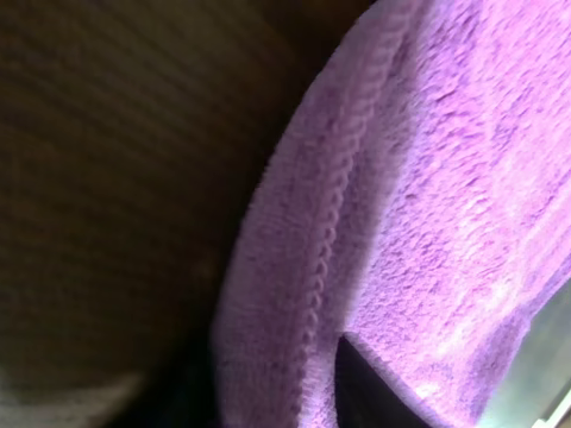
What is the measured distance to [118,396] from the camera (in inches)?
3.45

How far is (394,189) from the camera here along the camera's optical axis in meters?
0.107

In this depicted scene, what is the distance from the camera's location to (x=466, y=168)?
0.411 feet

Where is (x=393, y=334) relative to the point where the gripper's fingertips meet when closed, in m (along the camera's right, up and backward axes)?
(0.045, -0.011, -0.049)

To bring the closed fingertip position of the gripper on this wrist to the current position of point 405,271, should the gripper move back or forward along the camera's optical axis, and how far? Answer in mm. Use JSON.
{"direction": "forward", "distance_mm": 35}

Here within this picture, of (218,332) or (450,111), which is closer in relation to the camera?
(218,332)

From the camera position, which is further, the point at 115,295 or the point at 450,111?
the point at 450,111

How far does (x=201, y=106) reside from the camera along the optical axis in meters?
0.069

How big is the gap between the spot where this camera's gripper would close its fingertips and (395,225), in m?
0.052

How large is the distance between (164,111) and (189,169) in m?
0.012

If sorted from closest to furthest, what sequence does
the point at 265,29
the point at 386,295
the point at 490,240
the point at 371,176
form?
the point at 265,29 < the point at 371,176 < the point at 386,295 < the point at 490,240

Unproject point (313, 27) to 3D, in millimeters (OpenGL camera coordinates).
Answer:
(5, 36, -76)

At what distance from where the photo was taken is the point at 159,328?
0.086 m

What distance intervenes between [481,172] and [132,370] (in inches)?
4.75

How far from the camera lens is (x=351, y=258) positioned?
0.104 m

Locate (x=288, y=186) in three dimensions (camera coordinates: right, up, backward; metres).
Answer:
(0.001, 0.006, -0.080)

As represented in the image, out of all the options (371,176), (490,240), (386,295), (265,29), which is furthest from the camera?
(490,240)

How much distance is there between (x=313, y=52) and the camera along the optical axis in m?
0.079

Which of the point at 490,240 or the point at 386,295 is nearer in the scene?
the point at 386,295

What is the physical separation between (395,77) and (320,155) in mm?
29

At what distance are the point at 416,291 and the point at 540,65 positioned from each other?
8.6 centimetres

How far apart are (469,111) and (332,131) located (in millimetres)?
58

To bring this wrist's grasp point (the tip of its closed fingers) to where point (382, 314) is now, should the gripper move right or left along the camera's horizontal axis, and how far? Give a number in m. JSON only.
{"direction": "right", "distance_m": 0.038}

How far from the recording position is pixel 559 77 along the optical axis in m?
0.143

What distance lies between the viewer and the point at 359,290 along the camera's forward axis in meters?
0.116

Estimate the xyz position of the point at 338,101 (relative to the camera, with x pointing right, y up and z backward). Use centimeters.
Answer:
(1.1, 2.3, -7.8)

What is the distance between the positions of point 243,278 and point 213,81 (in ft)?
0.134
